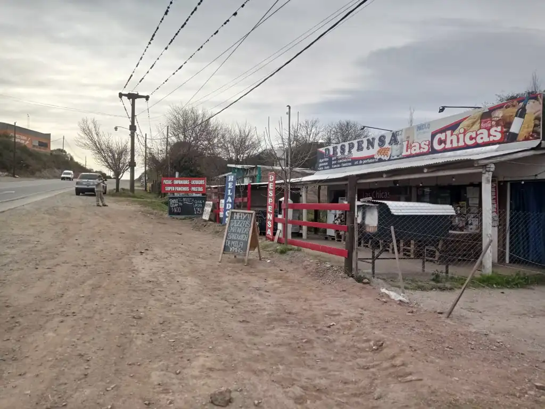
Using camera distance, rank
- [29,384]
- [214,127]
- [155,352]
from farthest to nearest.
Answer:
1. [214,127]
2. [155,352]
3. [29,384]

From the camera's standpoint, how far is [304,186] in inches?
601

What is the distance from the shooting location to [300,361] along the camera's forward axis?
14.1ft

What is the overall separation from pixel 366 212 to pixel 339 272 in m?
1.27

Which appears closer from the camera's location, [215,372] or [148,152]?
[215,372]

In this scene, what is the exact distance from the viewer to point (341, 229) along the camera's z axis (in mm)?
8102

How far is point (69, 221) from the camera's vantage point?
579 inches

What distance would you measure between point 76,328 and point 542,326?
579cm

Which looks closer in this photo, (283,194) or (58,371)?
(58,371)

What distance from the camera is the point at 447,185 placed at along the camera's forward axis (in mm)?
11836

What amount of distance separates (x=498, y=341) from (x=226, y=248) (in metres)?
6.20

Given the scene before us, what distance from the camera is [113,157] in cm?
3900

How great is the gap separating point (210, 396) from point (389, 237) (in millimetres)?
5675

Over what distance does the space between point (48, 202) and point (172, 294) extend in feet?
54.3

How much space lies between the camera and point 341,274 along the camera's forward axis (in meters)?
7.99

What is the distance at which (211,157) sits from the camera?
4181cm

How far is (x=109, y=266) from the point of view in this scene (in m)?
8.23

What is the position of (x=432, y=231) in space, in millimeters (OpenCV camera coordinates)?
(3289, 564, 8703)

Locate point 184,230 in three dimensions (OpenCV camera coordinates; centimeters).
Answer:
(-335, 99, 1617)

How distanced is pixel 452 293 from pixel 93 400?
588cm

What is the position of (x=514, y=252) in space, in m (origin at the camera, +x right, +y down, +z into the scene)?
(5.74, 1.14, 10.05)

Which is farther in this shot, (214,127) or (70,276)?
(214,127)

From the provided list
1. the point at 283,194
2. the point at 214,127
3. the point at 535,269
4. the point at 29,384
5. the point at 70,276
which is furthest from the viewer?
the point at 214,127
